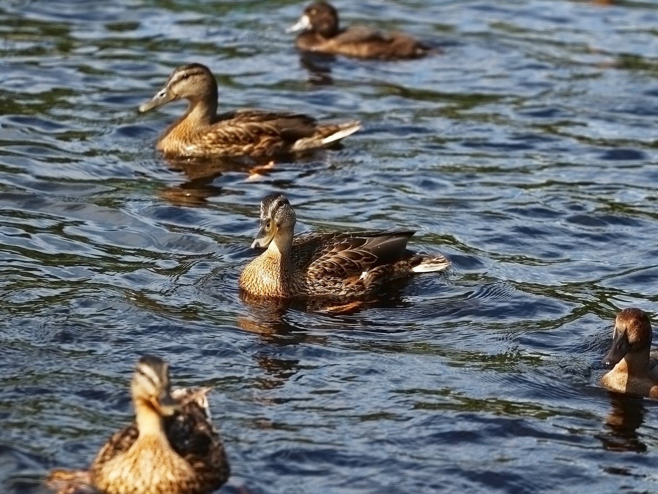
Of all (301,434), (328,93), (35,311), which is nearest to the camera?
(301,434)

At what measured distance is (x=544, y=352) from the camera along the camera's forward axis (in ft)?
36.7

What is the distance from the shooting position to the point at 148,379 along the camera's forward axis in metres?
8.01

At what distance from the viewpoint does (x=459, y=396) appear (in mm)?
10164

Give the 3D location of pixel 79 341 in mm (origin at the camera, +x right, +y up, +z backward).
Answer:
(-1903, -718, -10602)

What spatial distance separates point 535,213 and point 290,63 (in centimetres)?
729

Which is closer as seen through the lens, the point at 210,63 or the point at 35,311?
the point at 35,311

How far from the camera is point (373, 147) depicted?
671 inches

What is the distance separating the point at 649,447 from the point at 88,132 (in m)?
9.23

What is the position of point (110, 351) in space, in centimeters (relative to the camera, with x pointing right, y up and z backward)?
(-165, -79, -1047)

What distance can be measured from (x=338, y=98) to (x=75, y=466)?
11283 mm

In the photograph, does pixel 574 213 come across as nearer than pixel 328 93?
Yes

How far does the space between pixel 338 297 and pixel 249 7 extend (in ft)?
37.8

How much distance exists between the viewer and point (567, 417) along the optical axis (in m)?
9.96

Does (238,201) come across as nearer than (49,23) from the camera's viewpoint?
Yes

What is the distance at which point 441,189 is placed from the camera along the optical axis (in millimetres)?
15477

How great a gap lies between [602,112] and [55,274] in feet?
30.0

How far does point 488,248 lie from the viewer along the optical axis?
45.0 feet

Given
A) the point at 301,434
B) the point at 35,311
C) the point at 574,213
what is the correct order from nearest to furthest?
the point at 301,434 → the point at 35,311 → the point at 574,213

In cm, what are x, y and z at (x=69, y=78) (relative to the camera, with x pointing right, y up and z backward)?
(-350, 227, -1872)

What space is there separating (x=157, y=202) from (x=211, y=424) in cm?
623

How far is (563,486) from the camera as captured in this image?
892 cm

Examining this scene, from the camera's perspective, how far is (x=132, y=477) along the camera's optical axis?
8.15 m
